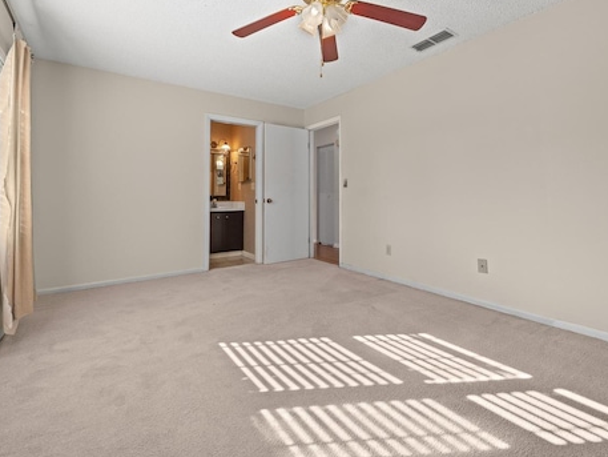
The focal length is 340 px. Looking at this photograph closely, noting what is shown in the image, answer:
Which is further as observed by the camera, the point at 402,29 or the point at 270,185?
the point at 270,185

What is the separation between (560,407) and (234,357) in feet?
5.67

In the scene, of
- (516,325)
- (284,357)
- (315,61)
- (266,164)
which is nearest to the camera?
(284,357)

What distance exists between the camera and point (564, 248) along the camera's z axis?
2.42 metres

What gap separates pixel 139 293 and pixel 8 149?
1732 millimetres

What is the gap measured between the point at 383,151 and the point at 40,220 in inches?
150

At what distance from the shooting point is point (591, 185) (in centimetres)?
226

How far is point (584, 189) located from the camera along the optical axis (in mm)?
2299

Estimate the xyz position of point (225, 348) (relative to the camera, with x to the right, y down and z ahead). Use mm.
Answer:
(-496, 773, 2261)

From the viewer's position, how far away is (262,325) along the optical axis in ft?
8.76

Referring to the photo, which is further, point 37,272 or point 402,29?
point 37,272

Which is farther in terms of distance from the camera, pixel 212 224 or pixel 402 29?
pixel 212 224

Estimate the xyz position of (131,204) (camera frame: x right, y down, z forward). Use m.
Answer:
(-2.03, -0.29, 4.20)

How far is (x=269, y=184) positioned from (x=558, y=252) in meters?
3.71

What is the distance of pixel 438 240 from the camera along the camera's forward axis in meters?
3.40

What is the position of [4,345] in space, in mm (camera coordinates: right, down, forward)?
(-1932, 757, 2375)

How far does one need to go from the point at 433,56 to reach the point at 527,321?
267 cm

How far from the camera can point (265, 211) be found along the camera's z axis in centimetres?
510

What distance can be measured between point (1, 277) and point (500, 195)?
378 centimetres

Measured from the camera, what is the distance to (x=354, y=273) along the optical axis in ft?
14.4

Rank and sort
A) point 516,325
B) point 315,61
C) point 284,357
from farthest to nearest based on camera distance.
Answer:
point 315,61 → point 516,325 → point 284,357

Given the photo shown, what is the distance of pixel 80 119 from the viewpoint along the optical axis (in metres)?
3.87

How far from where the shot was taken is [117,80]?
13.3 feet
